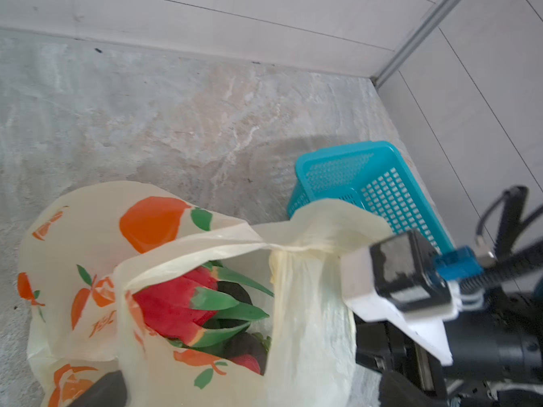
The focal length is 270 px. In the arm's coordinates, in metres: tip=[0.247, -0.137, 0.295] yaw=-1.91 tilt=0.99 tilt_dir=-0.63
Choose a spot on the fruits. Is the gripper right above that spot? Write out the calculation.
Fruits: pixel (208, 321)
Where the gripper would land: (163, 369)
Offset right in the picture ≈ 0.022 m
Offset up in the picture ≈ 0.039 m
Picture right, in the arm's axes = (cos(yaw), sin(yaw)) = (cos(-1.91), sin(-1.91)) = (-0.333, -0.943)
Picture up, in the arm's axes = (-sin(yaw), cos(yaw)) = (0.943, -0.333)
Move = offset right × picture right + offset up × picture up = 0.022 × (-0.333, -0.943) + 0.039 × (0.943, -0.333) = (0.029, -0.034) m
Target = tip + move = (0.247, -0.137) + (0.029, -0.034) = (0.276, -0.171) m
Length of the move = √(0.029² + (-0.034)²) = 0.045 m
Lined up (within 0.02 m)? 0.045 ≥ 0.02, so no
